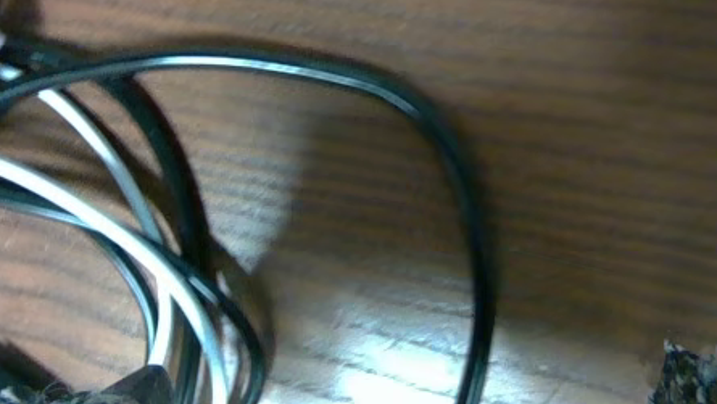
[request] Which object, the surface at x=561, y=324 or the surface at x=45, y=264, has more distance to the camera?
[reply] the surface at x=45, y=264
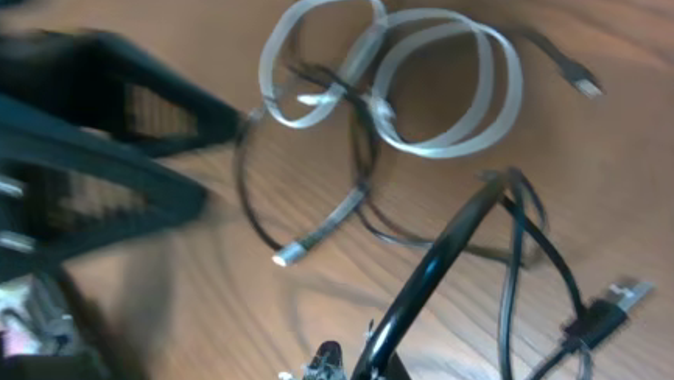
[request] Which object, the surface at x=84, y=321 or the surface at x=458, y=161, has more distance to the camera?
[reply] the surface at x=84, y=321
